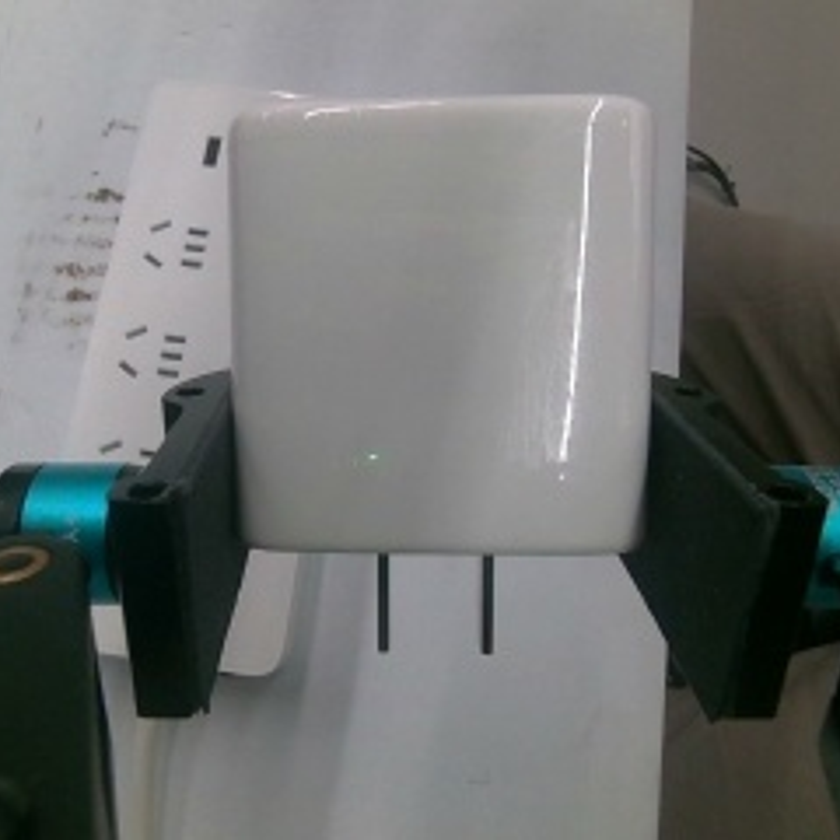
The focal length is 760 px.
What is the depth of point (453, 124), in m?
0.089
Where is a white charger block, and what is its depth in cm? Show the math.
Location: (442, 229)
Edges: (440, 99), (440, 551)
Span in pixels = 551 - 99 = 452 px
Real span ≈ 5.4 cm
Distance = focal length · real span / span in pixels = 760 · 5.4 / 452 = 9.1 cm
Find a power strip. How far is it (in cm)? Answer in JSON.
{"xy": [159, 334], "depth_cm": 26.9}
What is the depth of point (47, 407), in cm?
29.3
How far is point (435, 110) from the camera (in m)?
0.089
